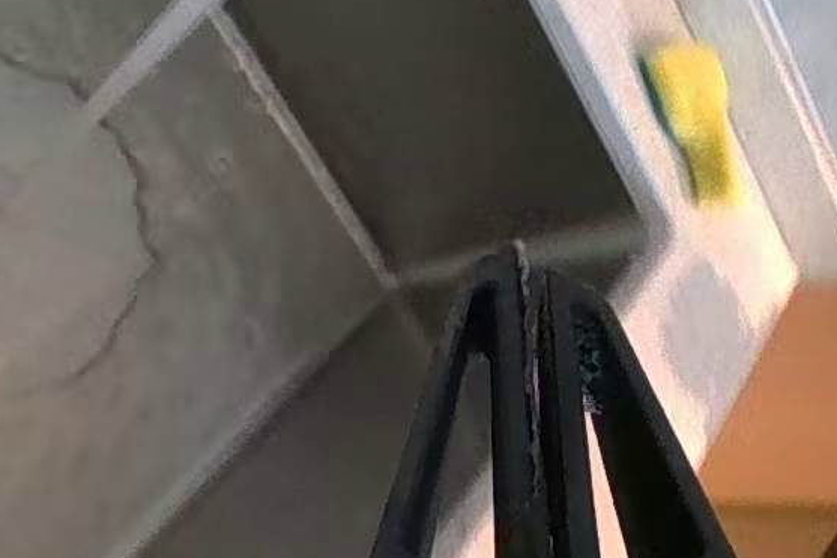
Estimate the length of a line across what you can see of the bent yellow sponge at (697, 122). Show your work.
Physical span ≈ 9.8 cm
Edge pixels: (673, 42), (724, 207)
Span in pixels = √((724 − 673)² + (207 − 42)²) = 173 px
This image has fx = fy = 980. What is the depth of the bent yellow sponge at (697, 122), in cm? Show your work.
Distance from the camera = focal length × physical span / span in pixels = 980 × 9.8 / 173 = 55.5 cm
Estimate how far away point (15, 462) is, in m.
0.495
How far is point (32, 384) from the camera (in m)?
0.508
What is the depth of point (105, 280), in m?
0.546
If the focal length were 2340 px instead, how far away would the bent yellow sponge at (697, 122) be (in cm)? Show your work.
Distance from the camera = focal length × physical span / span in pixels = 2340 × 9.8 / 173 = 132.6 cm
